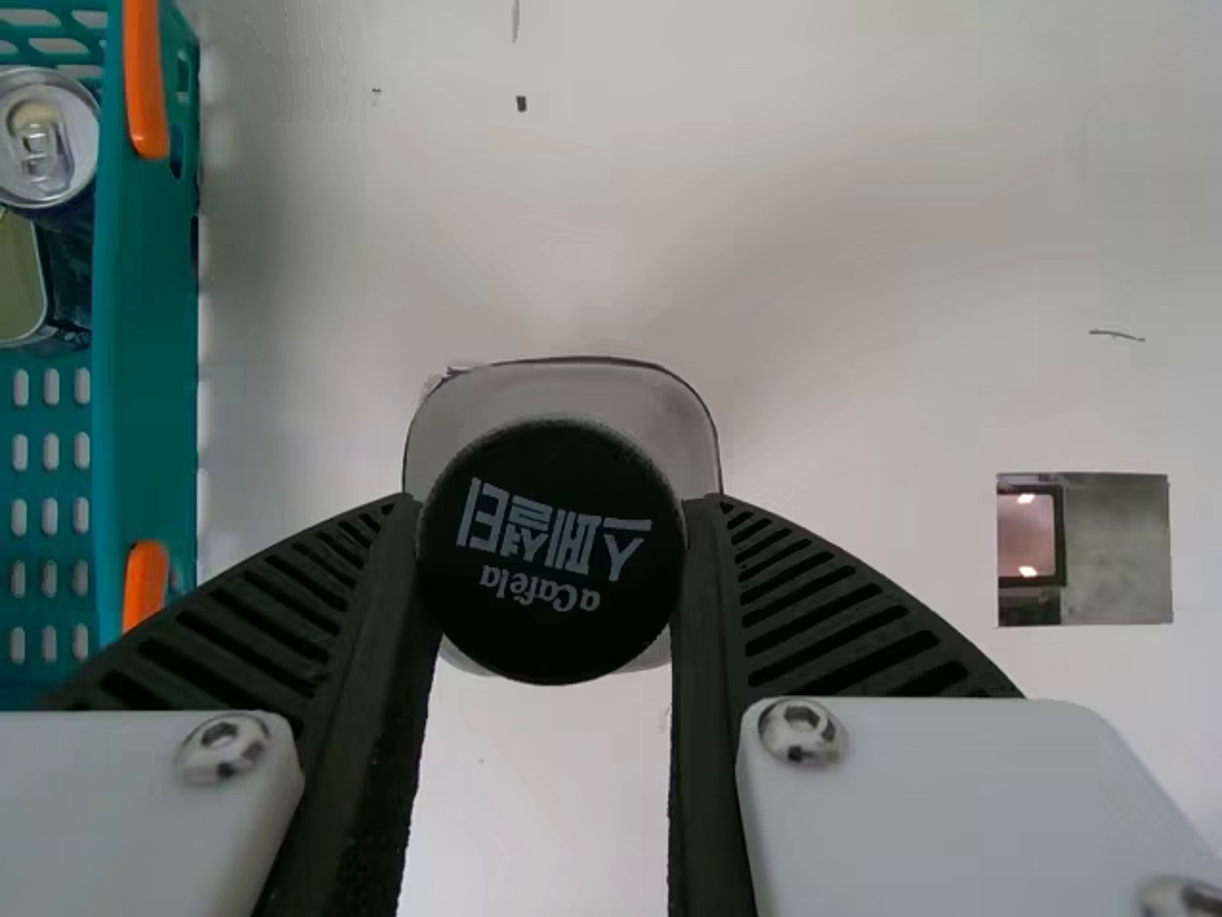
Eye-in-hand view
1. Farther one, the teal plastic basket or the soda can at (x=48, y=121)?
The soda can
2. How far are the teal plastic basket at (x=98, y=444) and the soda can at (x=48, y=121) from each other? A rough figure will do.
Approximately 6 inches
